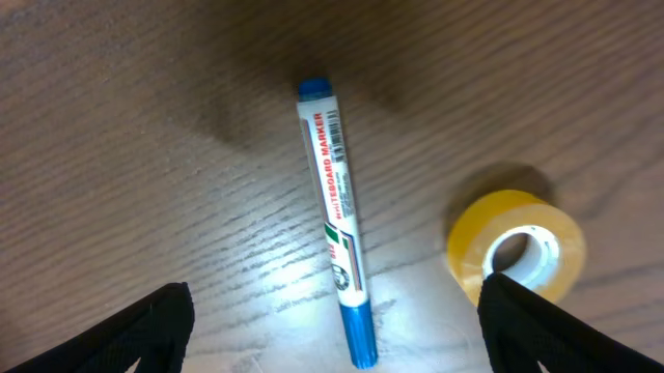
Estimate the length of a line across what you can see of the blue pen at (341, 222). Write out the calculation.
True span ≈ 1.4 cm
Edge pixels: (324, 226), (356, 220)
Span in the image = √((356 − 324)² + (226 − 220)²) = 33 px
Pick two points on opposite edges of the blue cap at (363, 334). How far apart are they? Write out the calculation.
True span ≈ 1.3 cm
Edge pixels: (347, 337), (373, 333)
Span in the image = √((373 − 347)² + (337 − 333)²) = 26 px
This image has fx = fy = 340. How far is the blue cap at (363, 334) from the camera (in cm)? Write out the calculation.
Depth = focal length × true span ÷ span in the image = 340 × 1.3 ÷ 26 = 17.0 cm
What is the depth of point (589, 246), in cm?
16.4
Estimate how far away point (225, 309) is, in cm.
17.0
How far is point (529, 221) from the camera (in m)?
0.139
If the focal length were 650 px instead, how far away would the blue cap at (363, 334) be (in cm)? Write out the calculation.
Depth = focal length × true span ÷ span in the image = 650 × 1.3 ÷ 26 = 32.5 cm
